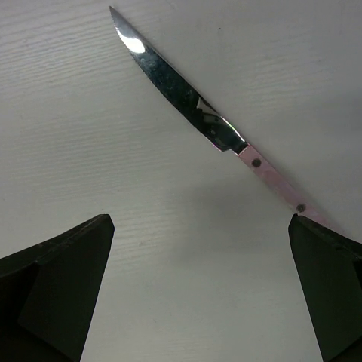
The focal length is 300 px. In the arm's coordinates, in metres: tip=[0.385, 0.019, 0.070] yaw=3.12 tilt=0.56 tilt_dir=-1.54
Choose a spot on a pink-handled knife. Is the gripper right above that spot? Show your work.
Pink-handled knife: pixel (273, 181)
Where the gripper would land: (203, 182)
Error right in the picture ≈ 0.048 m
Error up in the picture ≈ 0.002 m
Picture right, in the arm's axes = (cos(yaw), sin(yaw)) = (cos(3.12), sin(3.12)) = (-1.000, 0.022)
Picture up, in the arm's axes = (-sin(yaw), cos(yaw)) = (-0.022, -1.000)
Move = error right × picture right + error up × picture up = 0.048 × (-1.000, 0.022) + 0.002 × (-0.022, -1.000) = (-0.048, -0.001) m
Goal = tip + move = (0.385, 0.019) + (-0.048, -0.001) = (0.337, 0.018) m
Distance to move = √((-0.048)² + (-0.001)²) = 0.048 m
Lined up (within 0.02 m)? 0.048 ≥ 0.02, so no
